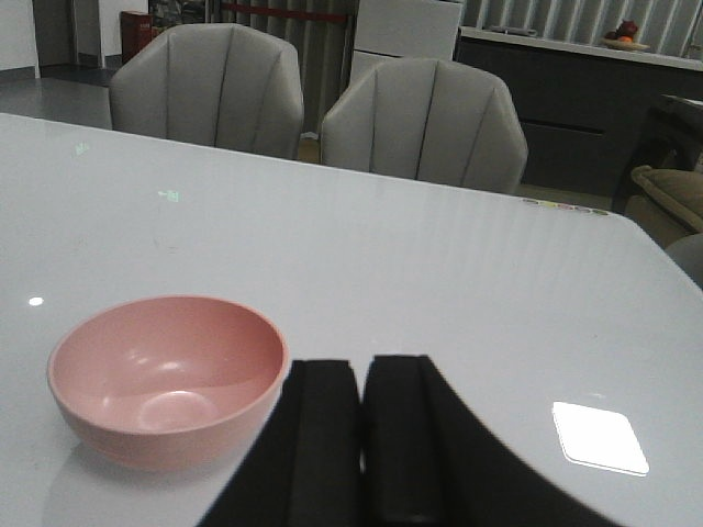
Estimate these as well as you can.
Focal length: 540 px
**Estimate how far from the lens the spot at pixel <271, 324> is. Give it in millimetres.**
Somewhere near 362 millimetres.

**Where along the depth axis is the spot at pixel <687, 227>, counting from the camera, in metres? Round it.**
Depth: 1.31 metres.

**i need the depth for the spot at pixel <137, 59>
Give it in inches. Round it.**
52 inches, roughly.

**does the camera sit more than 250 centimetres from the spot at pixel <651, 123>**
no

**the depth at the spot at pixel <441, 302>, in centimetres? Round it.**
55 centimetres, roughly.

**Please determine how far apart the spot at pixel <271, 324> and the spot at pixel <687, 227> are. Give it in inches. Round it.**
Close to 51 inches.

